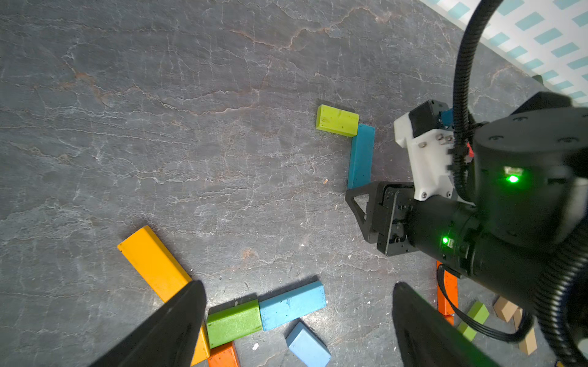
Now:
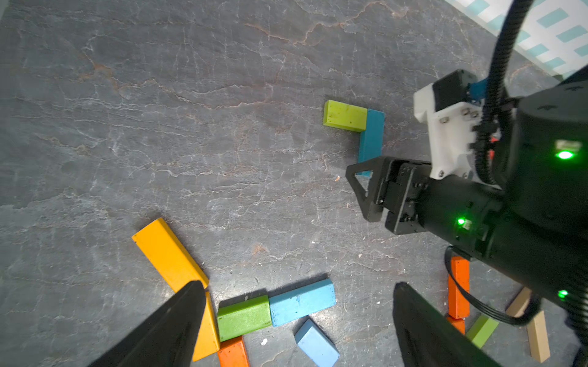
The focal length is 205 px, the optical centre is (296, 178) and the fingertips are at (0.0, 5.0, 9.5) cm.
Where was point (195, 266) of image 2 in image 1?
[183, 273]
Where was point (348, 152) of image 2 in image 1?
[335, 155]
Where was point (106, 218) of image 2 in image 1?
[90, 228]
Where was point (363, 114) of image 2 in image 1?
[355, 119]
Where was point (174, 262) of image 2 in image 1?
[161, 270]
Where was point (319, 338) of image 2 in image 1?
[310, 340]
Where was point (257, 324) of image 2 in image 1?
[247, 329]
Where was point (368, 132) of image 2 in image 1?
[359, 138]
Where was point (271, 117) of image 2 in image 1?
[258, 122]
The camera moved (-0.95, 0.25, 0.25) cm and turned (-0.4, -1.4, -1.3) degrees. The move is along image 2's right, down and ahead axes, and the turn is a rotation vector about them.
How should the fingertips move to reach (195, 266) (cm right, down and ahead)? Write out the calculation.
In image 1: (183, 273)
Lens distortion: small
Corrected for the turn = (183, 273) rotated by (0.4, 1.4, 1.3) degrees = (188, 268)
Parallax in x = 188 - 195 = -7 px, too small to triangulate
Estimated depth ≈ 23.6 cm
Right of the camera ≈ -11.6 cm
Down from the camera ≈ 9.5 cm
Offset = (right, down, depth) - fingertips = (-11.6, 9.5, 23.6) - (0.0, 5.0, 9.5) = (-11.6, 4.5, 14.1) cm
Would the fingertips close on that exact spot? no
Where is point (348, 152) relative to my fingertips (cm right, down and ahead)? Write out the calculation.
In image 1: (335, 155)
Lens distortion: small
Corrected for the turn = (335, 155) rotated by (0.4, 1.4, 1.3) degrees = (341, 154)
Parallax in x = 341 - 348 = -7 px, too small to triangulate
Estimated depth ≈ 29.8 cm
Right of the camera ≈ 7.5 cm
Down from the camera ≈ -3.5 cm
Offset = (right, down, depth) - fingertips = (7.5, -3.5, 29.8) - (0.0, 5.0, 9.5) = (7.5, -8.5, 20.3) cm
Would the fingertips close on that exact spot? no
